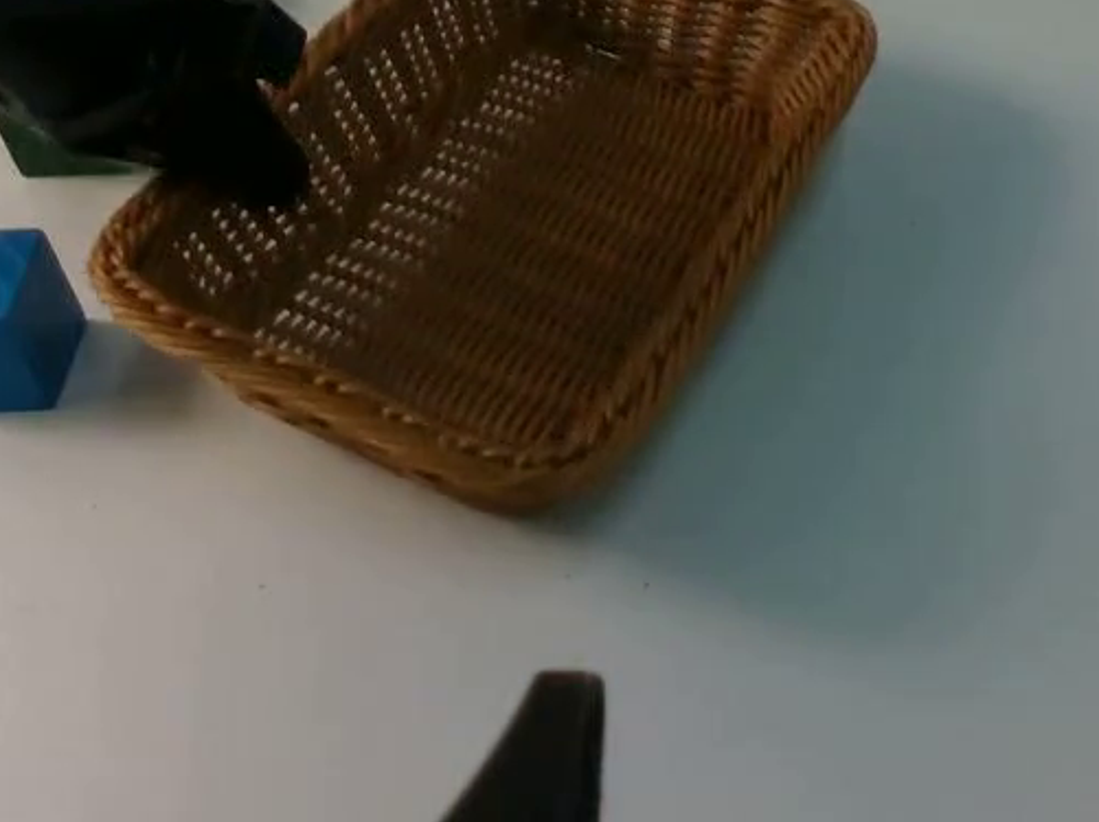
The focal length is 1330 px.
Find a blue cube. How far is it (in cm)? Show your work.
Pixel: (7, 316)
Opposite edges: (21, 231), (21, 410)
Apparent size = 410 - 231 = 179 px
True size ≈ 6.8 cm
Depth = focal length × true size / apparent size = 1330 × 6.8 / 179 = 50.5 cm
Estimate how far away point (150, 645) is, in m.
0.450
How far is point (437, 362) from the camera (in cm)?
51.5
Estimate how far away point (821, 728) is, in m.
0.422
